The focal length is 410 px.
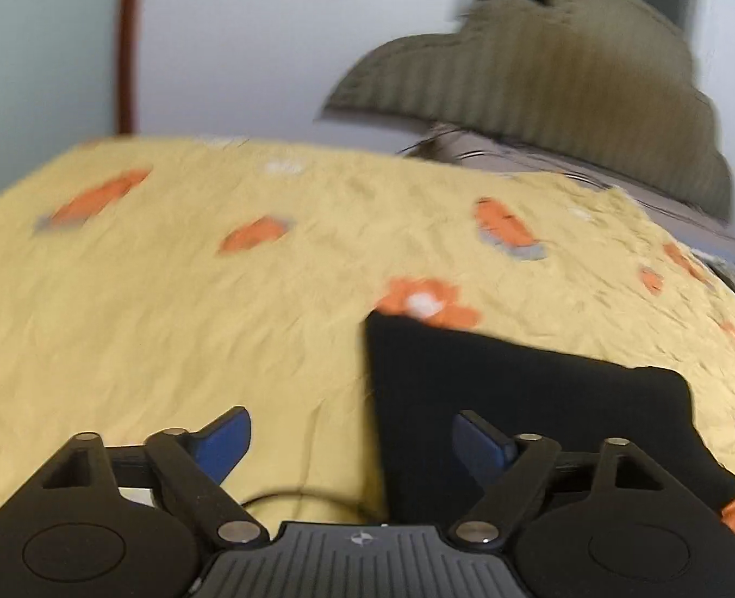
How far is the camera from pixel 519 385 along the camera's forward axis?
269 millimetres

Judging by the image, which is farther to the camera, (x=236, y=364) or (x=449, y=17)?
(x=449, y=17)

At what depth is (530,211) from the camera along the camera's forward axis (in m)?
0.65

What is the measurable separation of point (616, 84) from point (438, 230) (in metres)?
1.36

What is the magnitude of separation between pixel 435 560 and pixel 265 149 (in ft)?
2.41

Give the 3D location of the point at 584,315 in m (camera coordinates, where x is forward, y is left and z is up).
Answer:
(0.406, -0.241, -0.016)

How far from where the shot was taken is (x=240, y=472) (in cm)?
20.7

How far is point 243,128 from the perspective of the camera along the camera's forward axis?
1.32m

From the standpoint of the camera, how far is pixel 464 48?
1.16 m

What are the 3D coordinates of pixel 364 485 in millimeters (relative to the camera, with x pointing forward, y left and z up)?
(214, 1, -106)

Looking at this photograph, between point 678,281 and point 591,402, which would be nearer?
point 591,402

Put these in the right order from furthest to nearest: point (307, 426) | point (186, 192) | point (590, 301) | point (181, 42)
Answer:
1. point (181, 42)
2. point (186, 192)
3. point (590, 301)
4. point (307, 426)

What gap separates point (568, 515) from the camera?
60 millimetres

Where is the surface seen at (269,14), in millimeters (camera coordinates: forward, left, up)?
(1093, 321, 964)

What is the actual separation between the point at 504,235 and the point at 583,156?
1.20m

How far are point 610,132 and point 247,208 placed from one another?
152.0 centimetres

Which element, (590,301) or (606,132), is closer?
(590,301)

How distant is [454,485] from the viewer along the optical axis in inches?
7.89

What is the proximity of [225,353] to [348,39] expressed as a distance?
4.178ft

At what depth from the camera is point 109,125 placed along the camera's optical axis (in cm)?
113.8

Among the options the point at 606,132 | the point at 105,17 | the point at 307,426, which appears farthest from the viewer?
the point at 606,132

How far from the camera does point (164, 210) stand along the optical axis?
0.45 meters

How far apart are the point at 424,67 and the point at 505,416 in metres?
1.29
